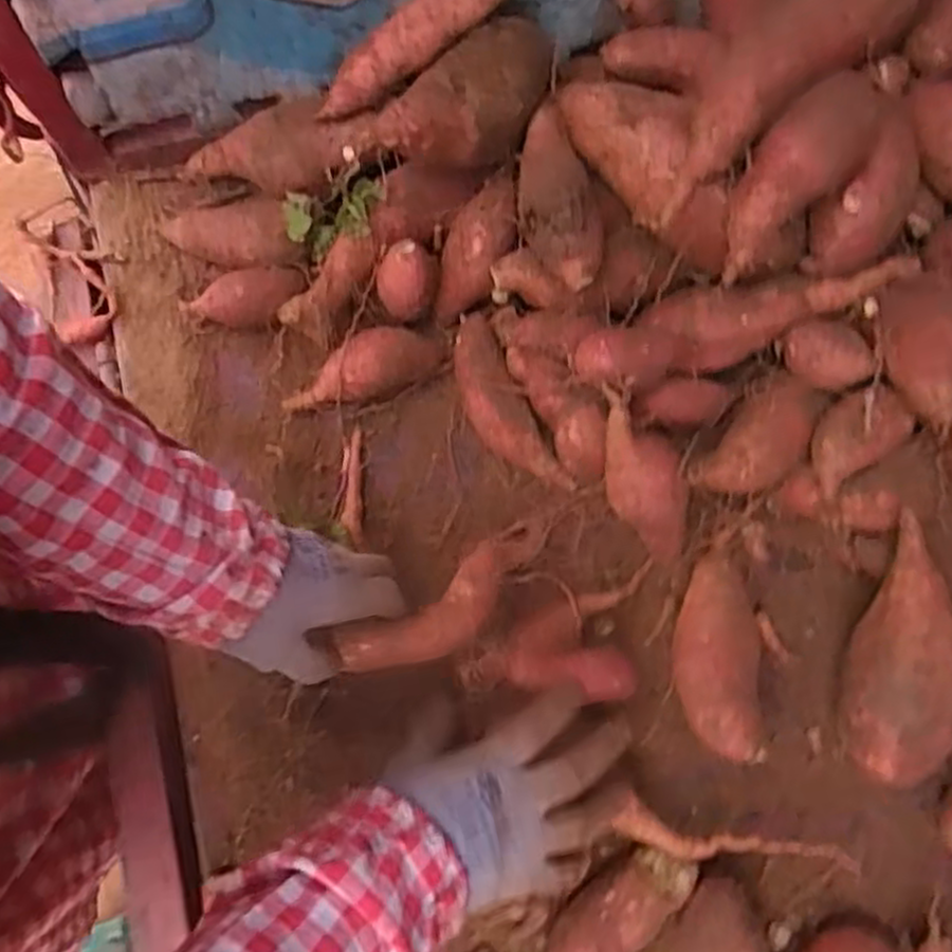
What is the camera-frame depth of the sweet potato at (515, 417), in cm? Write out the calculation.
Opposite edges: (471, 315), (566, 490)
True span parallel to the image plane ≈ 14.3 cm
Span in the image = √((566 - 471)² + (490 - 315)²) = 199 px
Focal length ≈ 800 px
Distance from the camera = focal length · true span / span in the image = 800 · 14.3 / 199 = 57.5 cm
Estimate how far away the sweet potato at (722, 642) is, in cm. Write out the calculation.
Opposite edges: (718, 551), (718, 755)
True span parallel to the image plane ≈ 13.3 cm
Span in the image = 755 - 551 = 204 px
Distance from the camera = focal length · true span / span in the image = 800 · 13.3 / 204 = 52.2 cm
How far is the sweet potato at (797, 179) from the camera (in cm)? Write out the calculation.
Opposite edges: (883, 105), (724, 264)
True span parallel to the image plane ≈ 14.2 cm
Span in the image = √((883 - 724)² + (264 - 105)²) = 225 px
Distance from the camera = focal length · true span / span in the image = 800 · 14.2 / 225 = 50.5 cm
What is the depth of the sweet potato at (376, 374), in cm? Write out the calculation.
Opposite edges: (283, 402), (448, 347)
True span parallel to the image plane ≈ 12.6 cm
Span in the image = √((448 - 283)² + (402 - 347)²) = 174 px
Distance from the camera = focal length · true span / span in the image = 800 · 12.6 / 174 = 57.9 cm
